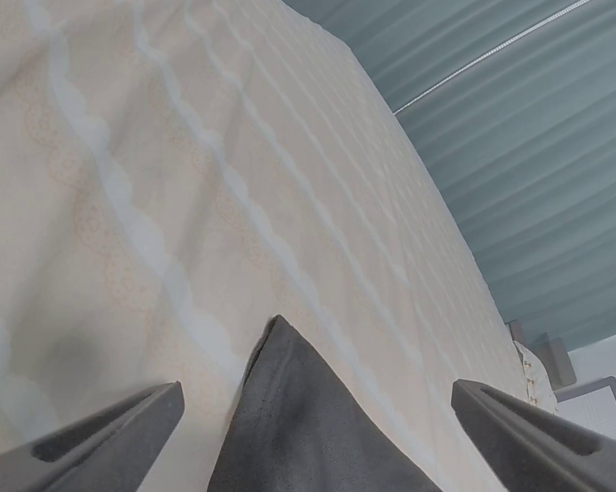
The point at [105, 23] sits 14.2 centimeters from the camera.
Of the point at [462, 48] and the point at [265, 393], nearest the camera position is the point at [265, 393].
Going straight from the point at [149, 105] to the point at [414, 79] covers 131.7 centimeters.
